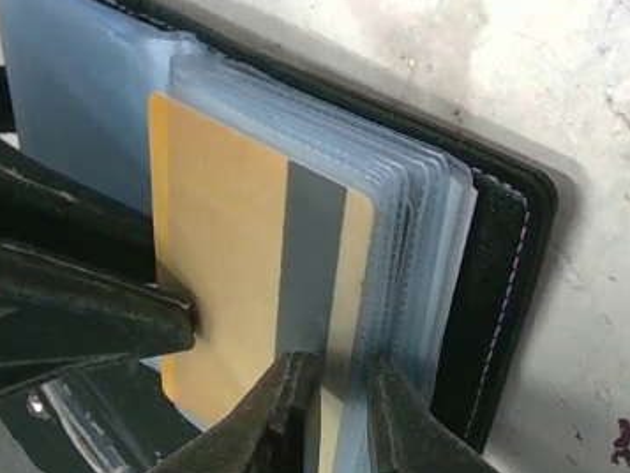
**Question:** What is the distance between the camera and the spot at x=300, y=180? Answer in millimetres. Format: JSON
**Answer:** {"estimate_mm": 135}

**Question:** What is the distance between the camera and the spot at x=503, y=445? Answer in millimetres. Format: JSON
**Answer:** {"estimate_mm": 144}

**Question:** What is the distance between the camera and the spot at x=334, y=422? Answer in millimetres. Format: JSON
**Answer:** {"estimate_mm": 155}

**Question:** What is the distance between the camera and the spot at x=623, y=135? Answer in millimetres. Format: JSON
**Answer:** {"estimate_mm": 110}

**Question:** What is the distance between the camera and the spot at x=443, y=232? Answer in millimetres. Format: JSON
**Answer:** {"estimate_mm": 129}

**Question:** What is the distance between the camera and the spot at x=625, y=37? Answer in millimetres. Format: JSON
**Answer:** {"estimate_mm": 106}

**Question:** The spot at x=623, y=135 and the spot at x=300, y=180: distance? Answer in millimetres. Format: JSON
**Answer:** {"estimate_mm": 54}

